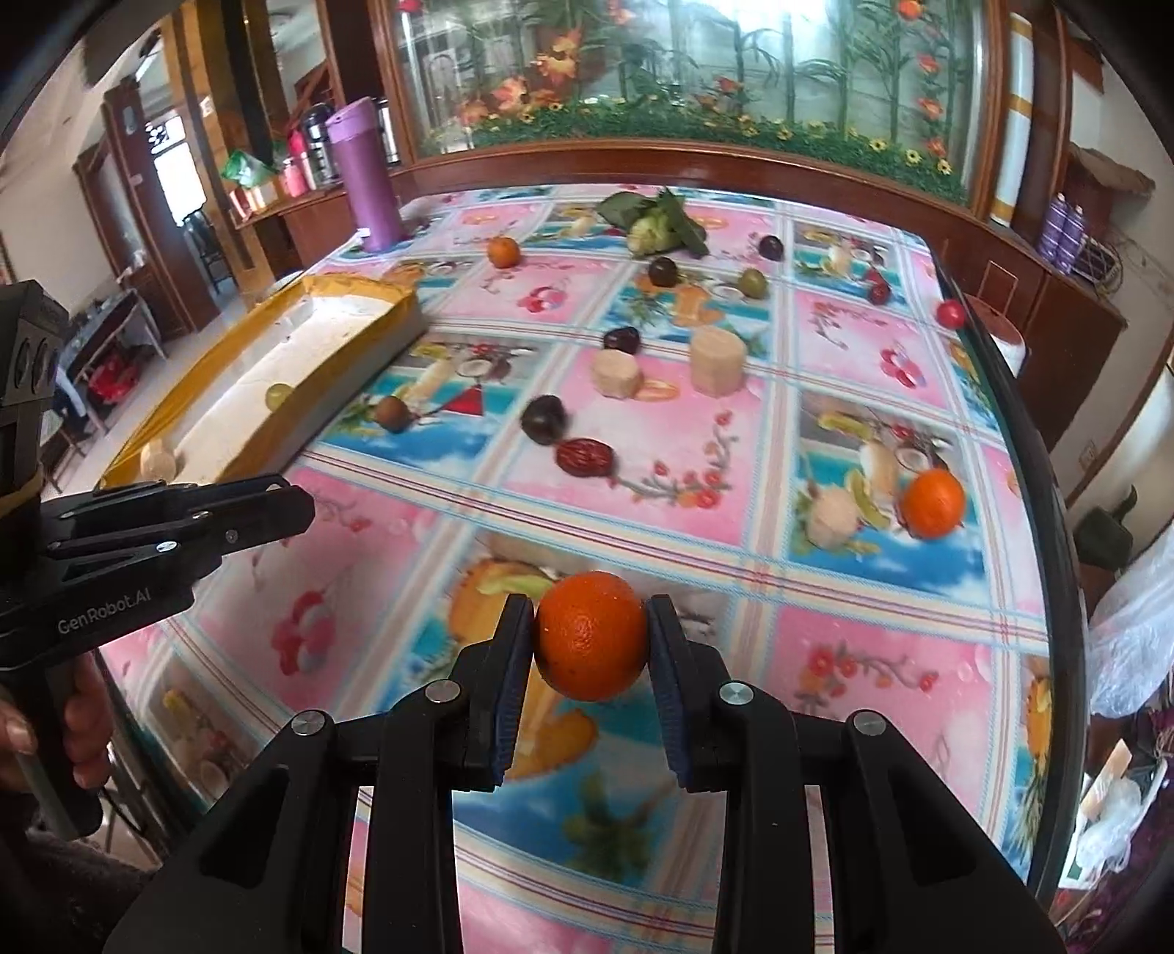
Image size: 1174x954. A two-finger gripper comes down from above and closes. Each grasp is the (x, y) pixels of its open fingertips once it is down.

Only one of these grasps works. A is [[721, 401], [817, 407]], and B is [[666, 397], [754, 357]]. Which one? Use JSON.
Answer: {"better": "B", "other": "slips"}

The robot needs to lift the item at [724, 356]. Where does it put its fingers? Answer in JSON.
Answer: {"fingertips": [[671, 368], [760, 383]]}

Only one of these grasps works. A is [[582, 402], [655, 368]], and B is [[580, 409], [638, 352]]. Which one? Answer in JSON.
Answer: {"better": "A", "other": "blocked"}

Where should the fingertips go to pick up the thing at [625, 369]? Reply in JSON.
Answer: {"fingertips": [[575, 382], [657, 379]]}

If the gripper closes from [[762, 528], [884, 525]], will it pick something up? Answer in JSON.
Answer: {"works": true}

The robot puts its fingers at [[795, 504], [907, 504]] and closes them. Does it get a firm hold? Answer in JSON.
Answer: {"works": false, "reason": "slips"}

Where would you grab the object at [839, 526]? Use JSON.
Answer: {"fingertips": [[791, 501], [866, 552]]}

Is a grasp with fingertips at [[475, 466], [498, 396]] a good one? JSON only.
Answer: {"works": false, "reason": "misses"}

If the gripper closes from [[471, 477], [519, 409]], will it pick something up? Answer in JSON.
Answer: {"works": false, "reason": "misses"}

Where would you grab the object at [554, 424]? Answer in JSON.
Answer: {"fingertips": [[503, 437], [585, 420]]}

